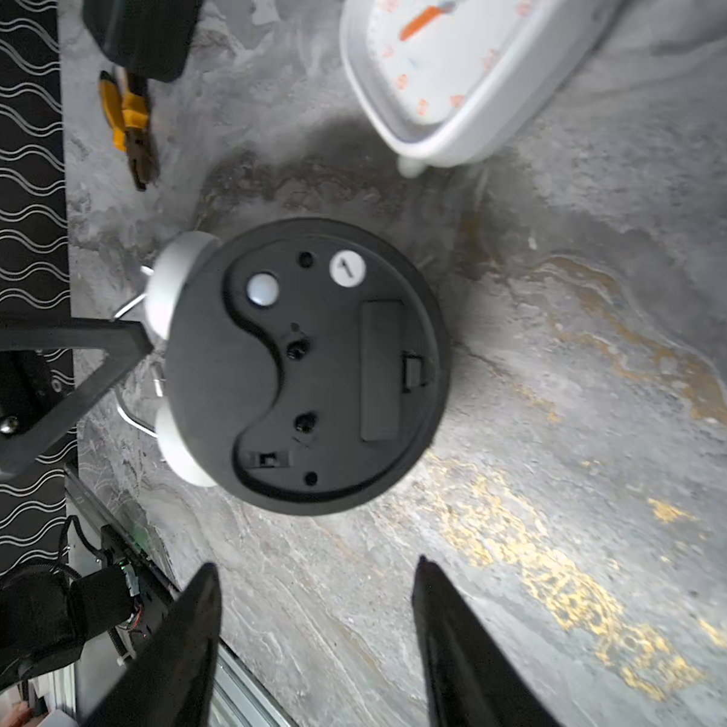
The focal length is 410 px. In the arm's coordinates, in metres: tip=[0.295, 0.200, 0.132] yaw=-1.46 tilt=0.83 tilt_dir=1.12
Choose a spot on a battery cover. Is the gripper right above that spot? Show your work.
Battery cover: at (382, 372)
Going straight down, the gripper lands at: (508, 463)
Error right in the picture ≈ -0.025 m
Error up in the picture ≈ 0.042 m
Picture right, in the arm's axes = (cos(yaw), sin(yaw)) = (cos(-1.46), sin(-1.46)) = (0.111, -0.994)
Picture up, in the arm's axes = (-sin(yaw), cos(yaw)) = (0.994, 0.111)
Move = error right * picture right + error up * picture up = -0.025 * (0.111, -0.994) + 0.042 * (0.994, 0.111) = (0.039, 0.030) m
Goal = tip + move = (0.295, 0.200) + (0.039, 0.030) = (0.334, 0.230) m
Length of the move = sqrt(0.039^2 + 0.030^2) = 0.049 m
Lined up (within 0.02 m)? 0.049 >= 0.02, so no
